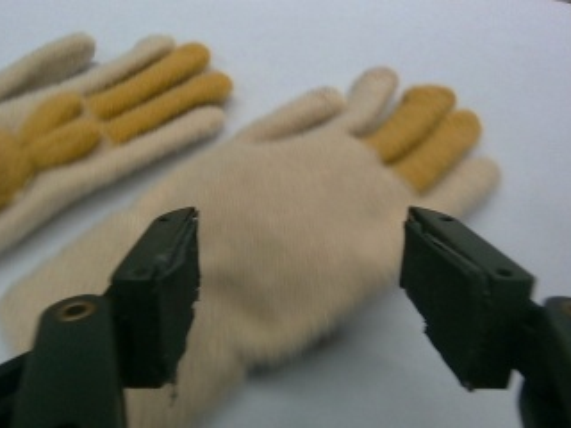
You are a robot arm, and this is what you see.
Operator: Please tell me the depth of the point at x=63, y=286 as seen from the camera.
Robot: 5.1 inches
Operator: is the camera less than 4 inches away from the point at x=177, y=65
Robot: nope
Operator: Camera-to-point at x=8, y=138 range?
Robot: 5.7 inches
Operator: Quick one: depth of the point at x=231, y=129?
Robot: 7.6 inches
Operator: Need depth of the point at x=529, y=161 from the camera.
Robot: 7.8 inches
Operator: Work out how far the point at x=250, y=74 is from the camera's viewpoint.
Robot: 8.4 inches
